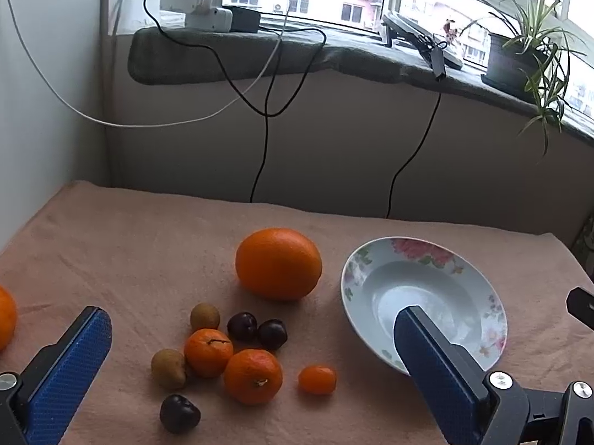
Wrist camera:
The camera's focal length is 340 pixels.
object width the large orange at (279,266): 0.07 m
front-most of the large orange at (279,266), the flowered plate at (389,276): The large orange
